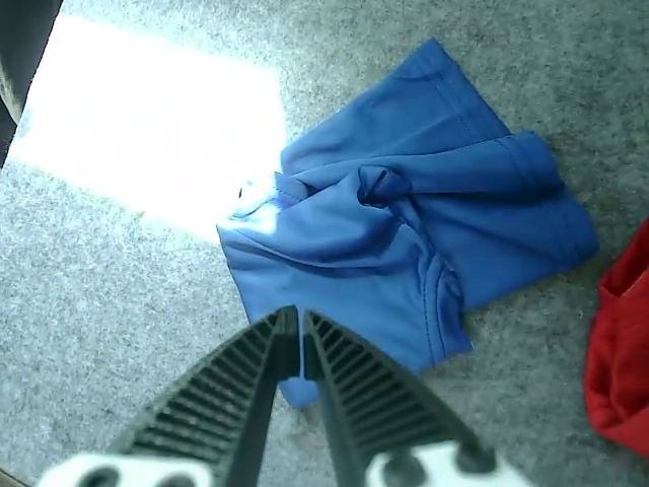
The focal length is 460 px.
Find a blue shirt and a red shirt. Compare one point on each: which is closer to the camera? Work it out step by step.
Blue shirt: pixel (409, 212), depth ≈ 27.8 cm
Red shirt: pixel (616, 377), depth ≈ 24.1 cm
Depths: 24.1 < 27.8
Closer: red shirt
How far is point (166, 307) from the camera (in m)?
0.33
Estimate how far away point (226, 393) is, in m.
0.10
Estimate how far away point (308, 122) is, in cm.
31.5
